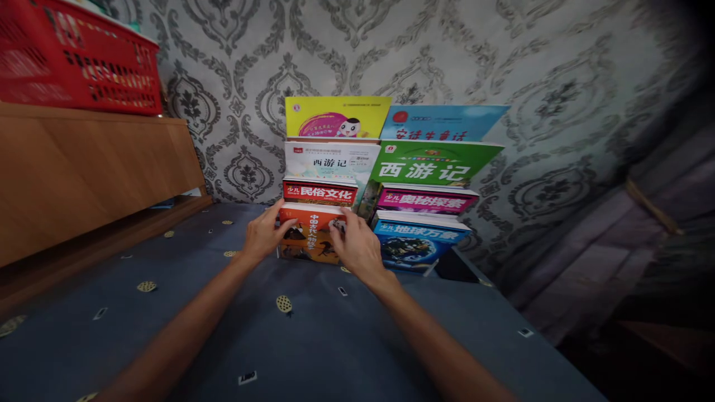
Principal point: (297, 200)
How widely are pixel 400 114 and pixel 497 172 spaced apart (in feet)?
1.867

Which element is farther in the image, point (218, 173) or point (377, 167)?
point (218, 173)

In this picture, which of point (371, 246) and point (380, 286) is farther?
point (371, 246)

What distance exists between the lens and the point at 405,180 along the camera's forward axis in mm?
343

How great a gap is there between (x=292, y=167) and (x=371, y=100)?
0.198 meters

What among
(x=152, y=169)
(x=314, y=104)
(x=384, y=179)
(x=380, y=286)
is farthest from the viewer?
(x=152, y=169)

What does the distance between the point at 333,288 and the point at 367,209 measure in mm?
240

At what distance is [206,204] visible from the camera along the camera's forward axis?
30.44 inches

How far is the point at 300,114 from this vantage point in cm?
33.1

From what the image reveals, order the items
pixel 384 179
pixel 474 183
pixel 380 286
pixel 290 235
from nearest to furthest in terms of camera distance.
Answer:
1. pixel 380 286
2. pixel 384 179
3. pixel 290 235
4. pixel 474 183

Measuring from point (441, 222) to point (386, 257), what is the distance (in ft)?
0.509

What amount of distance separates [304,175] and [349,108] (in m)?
0.173

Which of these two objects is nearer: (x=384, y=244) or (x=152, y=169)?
(x=384, y=244)

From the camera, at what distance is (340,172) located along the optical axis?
0.349 metres

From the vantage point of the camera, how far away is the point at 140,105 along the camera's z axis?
448 millimetres

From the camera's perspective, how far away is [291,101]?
318 mm

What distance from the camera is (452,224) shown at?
31.7cm

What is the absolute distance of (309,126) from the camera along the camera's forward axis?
0.344 metres

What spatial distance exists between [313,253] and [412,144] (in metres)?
0.363

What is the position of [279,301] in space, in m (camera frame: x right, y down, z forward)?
(-0.036, 0.264, 0.347)

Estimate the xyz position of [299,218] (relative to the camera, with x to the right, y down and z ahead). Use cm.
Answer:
(0.3, 5.1, 36.9)

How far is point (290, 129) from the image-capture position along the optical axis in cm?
35.4

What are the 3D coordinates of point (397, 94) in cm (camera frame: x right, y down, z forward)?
(27.8, -39.5, 49.5)
